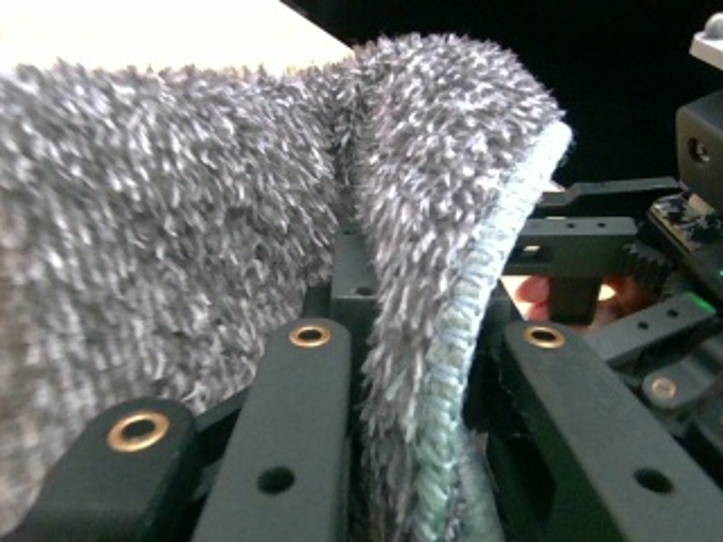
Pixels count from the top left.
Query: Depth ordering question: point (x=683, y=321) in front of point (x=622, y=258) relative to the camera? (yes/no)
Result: yes
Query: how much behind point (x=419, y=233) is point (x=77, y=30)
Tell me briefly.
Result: Roughly 25.2 centimeters.
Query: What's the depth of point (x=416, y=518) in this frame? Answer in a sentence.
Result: The depth is 7.1 centimeters.
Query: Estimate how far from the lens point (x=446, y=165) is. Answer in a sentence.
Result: The camera is 9.0 centimeters from point (x=446, y=165).
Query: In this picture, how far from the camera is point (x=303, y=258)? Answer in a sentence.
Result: I'd estimate 13.9 centimeters.
